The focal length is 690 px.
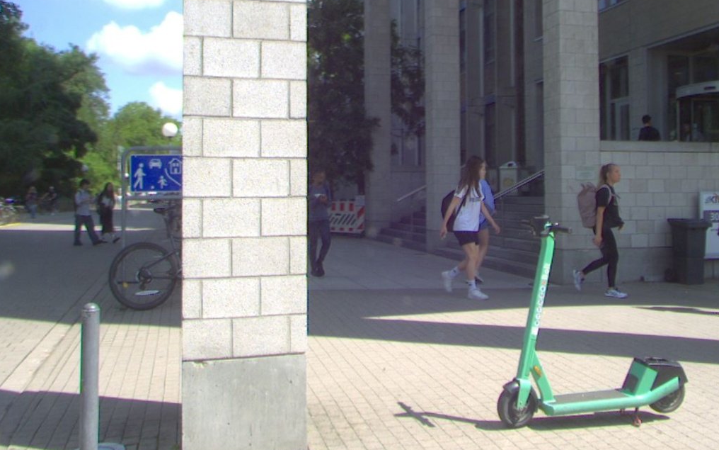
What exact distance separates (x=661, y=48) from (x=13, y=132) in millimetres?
40110

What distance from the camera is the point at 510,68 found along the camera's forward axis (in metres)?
24.8

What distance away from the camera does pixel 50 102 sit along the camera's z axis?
180 feet

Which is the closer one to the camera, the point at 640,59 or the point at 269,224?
the point at 269,224

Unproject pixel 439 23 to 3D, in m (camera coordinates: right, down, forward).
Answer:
(1.79, -4.35, 15.33)

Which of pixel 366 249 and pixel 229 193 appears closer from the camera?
pixel 229 193

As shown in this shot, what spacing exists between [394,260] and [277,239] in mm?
10790

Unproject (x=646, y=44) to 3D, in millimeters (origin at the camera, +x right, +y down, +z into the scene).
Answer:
(6895, -4169, 16526)

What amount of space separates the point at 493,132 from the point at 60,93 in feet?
131

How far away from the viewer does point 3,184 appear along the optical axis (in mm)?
48909

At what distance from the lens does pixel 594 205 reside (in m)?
8.83

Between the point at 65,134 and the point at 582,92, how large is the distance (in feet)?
177

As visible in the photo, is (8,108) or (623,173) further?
(8,108)

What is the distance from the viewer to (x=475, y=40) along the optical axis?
27.3 meters

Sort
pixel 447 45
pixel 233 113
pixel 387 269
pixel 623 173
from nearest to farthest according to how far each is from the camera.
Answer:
pixel 233 113
pixel 623 173
pixel 387 269
pixel 447 45

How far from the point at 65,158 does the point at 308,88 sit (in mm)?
60890

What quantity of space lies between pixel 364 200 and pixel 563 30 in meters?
11.8

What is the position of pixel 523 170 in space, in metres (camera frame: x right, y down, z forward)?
(5.28, -1.71, 22.38)

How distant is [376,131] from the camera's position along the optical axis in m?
20.7

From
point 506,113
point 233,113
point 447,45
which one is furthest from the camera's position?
point 506,113

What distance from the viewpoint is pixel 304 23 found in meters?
3.61

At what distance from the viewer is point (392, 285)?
10.1 meters

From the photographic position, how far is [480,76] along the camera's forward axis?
27.4 meters
